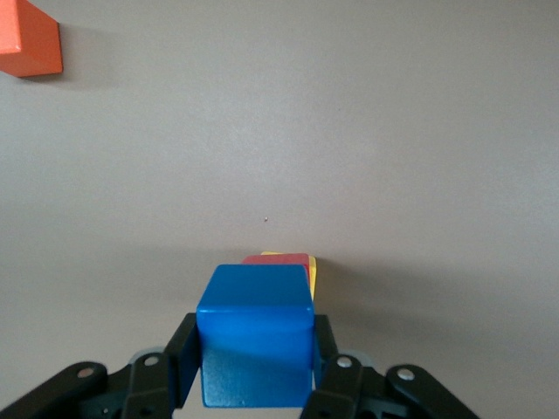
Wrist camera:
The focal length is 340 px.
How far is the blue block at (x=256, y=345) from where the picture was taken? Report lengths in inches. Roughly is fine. 5 in.
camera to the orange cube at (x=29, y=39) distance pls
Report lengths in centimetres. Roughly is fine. 29 cm.
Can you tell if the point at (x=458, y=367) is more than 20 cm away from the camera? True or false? True.
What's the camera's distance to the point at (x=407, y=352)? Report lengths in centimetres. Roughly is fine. 31 cm.
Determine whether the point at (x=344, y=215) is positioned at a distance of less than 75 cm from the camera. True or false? True.
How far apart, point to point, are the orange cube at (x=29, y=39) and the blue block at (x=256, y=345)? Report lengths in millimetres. 324 mm.
